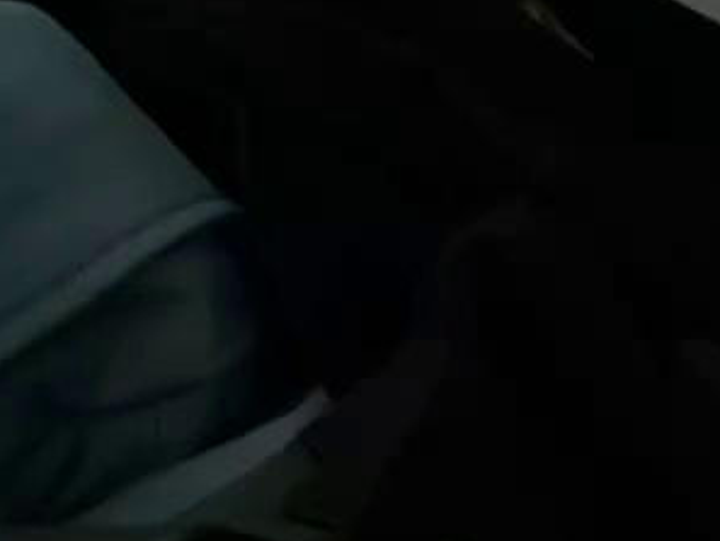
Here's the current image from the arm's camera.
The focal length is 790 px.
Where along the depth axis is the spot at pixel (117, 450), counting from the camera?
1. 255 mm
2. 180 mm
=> 2
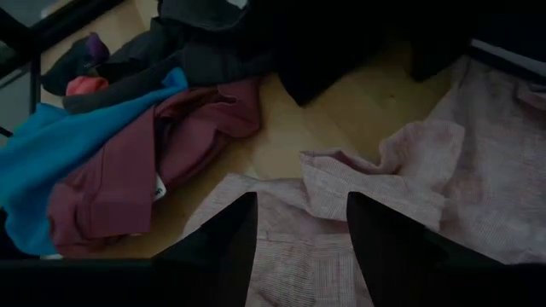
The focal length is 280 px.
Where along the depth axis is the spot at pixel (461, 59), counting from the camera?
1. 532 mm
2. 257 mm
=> 2
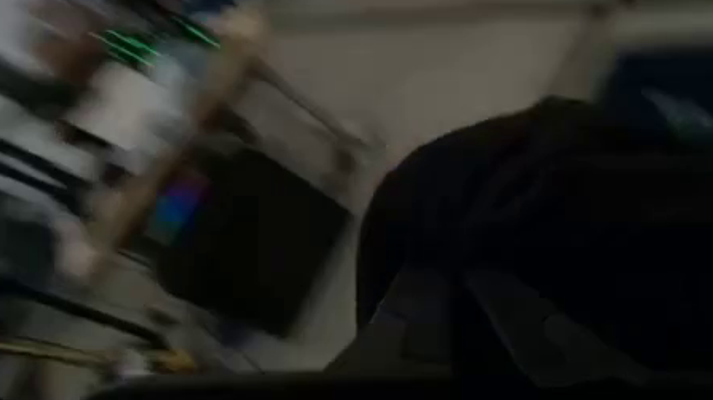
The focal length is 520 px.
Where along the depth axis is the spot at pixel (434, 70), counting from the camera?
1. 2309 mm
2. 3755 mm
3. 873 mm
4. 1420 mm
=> 1
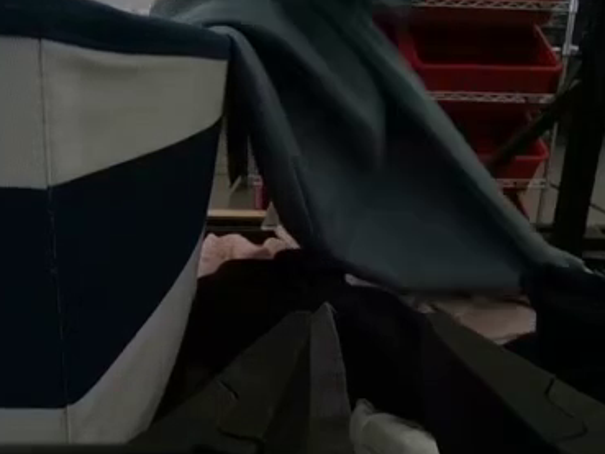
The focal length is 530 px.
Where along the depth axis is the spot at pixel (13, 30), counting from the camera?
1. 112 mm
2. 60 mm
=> 1
